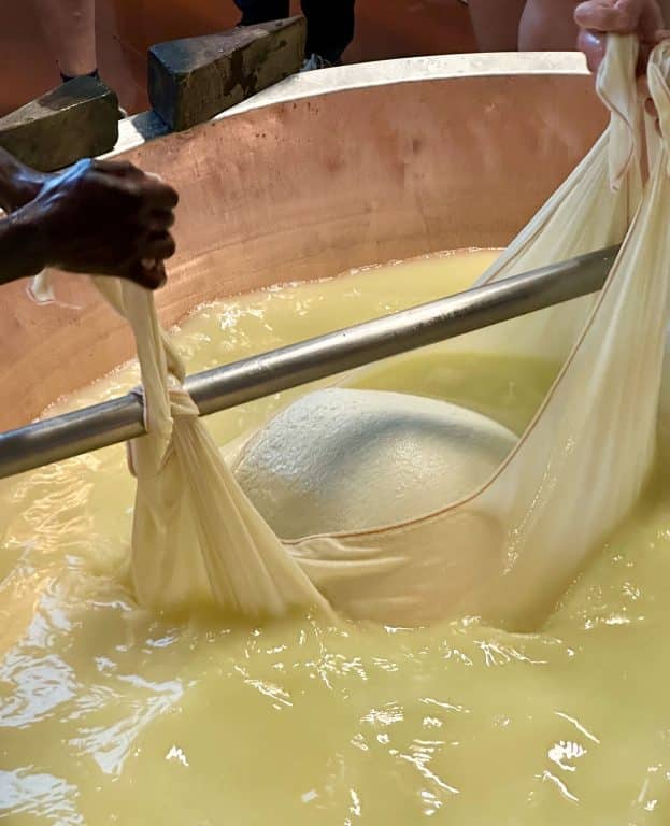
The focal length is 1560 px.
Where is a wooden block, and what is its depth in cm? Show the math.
Pixel: (222, 69)
Edges: (150, 97), (305, 34)
Apparent size = sqrt((305 - 150)**2 + (97 - 34)**2) = 167 px
Actual size ~ 21.0 cm
Distance from the camera = focal length * actual size / apparent size = 1560 * 21.0 / 167 = 196.2 cm
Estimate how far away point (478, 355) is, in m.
1.886
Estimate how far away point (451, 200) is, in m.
2.171
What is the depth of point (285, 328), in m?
2.048
